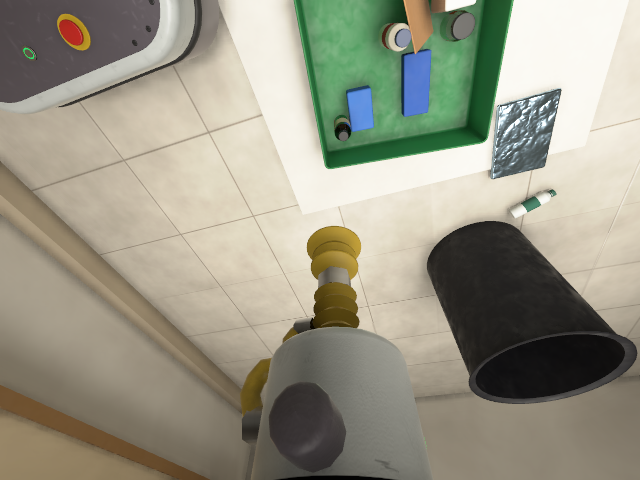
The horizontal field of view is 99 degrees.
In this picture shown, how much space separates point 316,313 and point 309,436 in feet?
0.180

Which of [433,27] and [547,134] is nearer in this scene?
[433,27]

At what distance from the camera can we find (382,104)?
0.717 metres

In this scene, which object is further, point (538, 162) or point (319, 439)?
point (538, 162)

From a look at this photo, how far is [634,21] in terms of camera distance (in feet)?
2.011

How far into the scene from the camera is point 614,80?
0.684m

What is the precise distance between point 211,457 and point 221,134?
1735 millimetres

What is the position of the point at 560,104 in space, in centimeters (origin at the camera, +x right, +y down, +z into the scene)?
(63.1, -35.6, 71.3)

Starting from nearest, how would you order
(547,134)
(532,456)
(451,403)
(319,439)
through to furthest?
(319,439) < (547,134) < (532,456) < (451,403)

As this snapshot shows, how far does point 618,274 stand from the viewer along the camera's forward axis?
1.099m

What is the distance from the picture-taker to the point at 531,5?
0.594 m

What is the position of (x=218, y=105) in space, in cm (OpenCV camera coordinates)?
(-27.6, -36.6, 73.9)

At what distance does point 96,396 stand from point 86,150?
905 millimetres

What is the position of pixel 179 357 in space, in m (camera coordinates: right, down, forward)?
(-0.737, 0.617, 1.425)

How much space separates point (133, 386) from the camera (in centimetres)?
118.4

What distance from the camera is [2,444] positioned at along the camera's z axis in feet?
2.418

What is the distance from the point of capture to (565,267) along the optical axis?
1.081 m

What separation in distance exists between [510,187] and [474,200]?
0.357 ft

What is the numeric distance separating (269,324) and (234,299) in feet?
0.772

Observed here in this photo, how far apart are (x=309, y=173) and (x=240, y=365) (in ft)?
4.308

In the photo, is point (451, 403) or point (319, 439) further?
point (451, 403)

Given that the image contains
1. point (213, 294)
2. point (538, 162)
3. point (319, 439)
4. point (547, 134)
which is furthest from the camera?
point (213, 294)

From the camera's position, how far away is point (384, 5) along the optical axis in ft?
1.950
